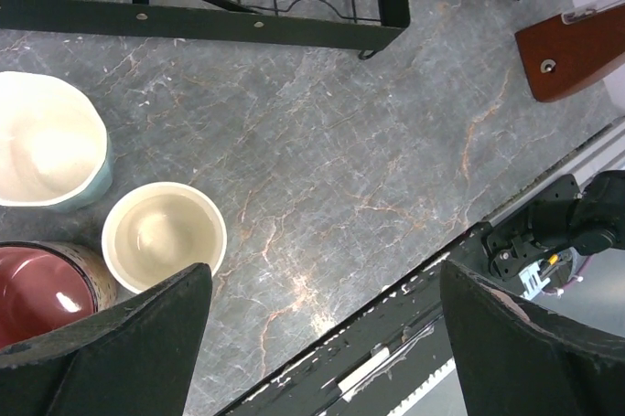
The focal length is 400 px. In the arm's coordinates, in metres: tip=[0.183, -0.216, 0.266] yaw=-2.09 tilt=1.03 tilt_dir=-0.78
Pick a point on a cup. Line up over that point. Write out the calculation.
Cup: at (165, 226)
Spot straight below the gripper: (225, 263)
Error right in the image ≈ -0.056 m
Error up in the image ≈ 0.035 m
Image right, in the arm's axes = (cos(yaw), sin(yaw)) = (cos(-2.09), sin(-2.09)) = (-0.496, -0.868)
Image up, in the arm's axes = (-sin(yaw), cos(yaw)) = (0.868, -0.496)
Move = error right × image right + error up × image up = -0.056 × (-0.496, -0.868) + 0.035 × (0.868, -0.496) = (0.058, 0.031) m
Goal = tip + move = (0.183, -0.216) + (0.058, 0.031) = (0.241, -0.185) m
Length of the move = √(0.058² + 0.031²) = 0.066 m
Lined up before moving (within 0.02 m)? 0.066 ≥ 0.02, so no
